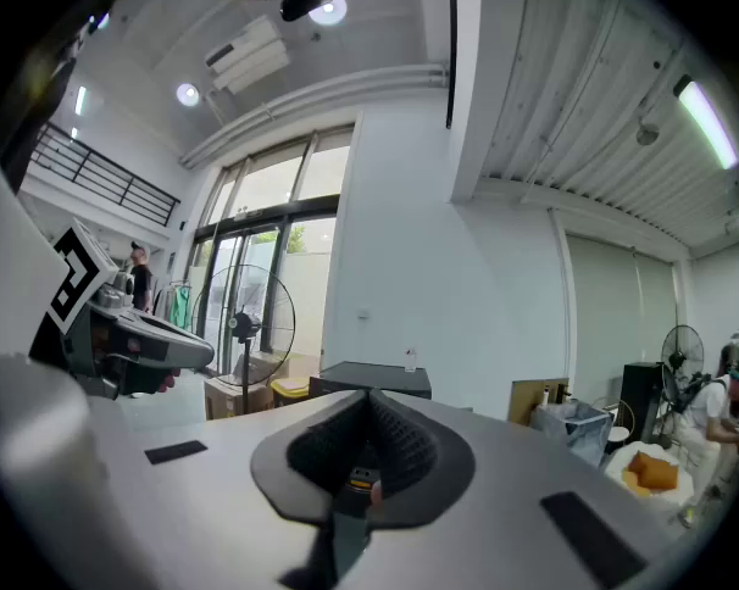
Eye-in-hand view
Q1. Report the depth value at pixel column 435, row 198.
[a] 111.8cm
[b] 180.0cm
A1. [b] 180.0cm

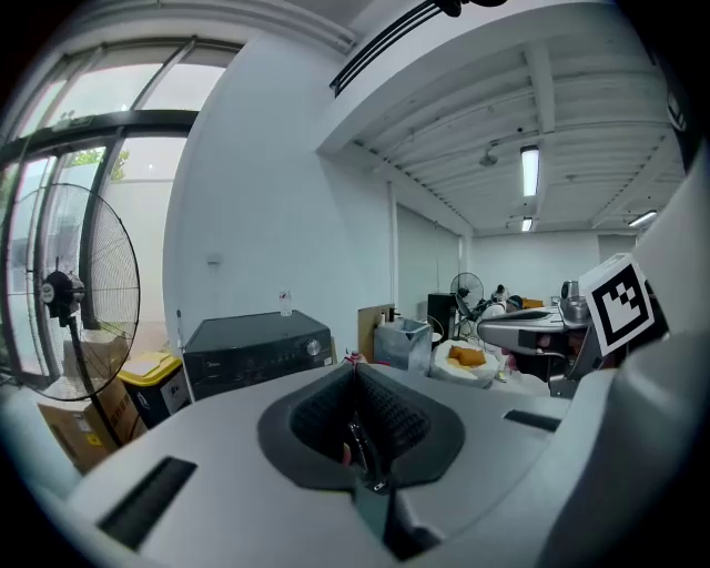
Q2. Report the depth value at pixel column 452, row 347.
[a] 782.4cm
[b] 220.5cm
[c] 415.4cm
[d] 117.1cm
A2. [b] 220.5cm

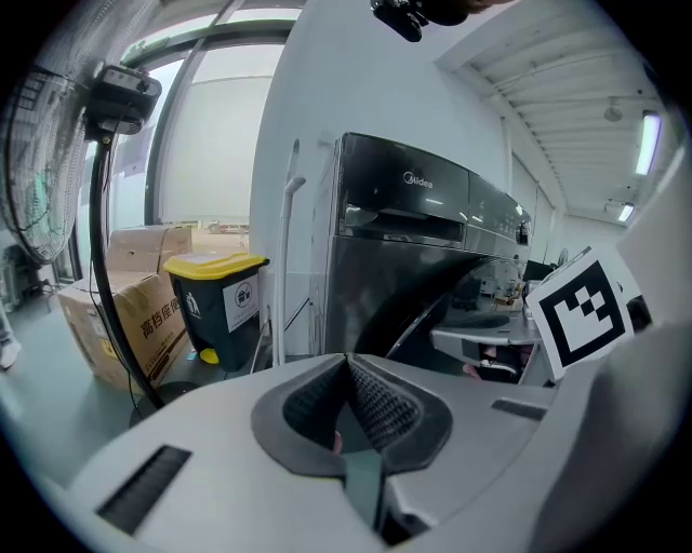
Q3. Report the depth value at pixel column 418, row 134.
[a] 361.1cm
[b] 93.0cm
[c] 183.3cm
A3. [b] 93.0cm

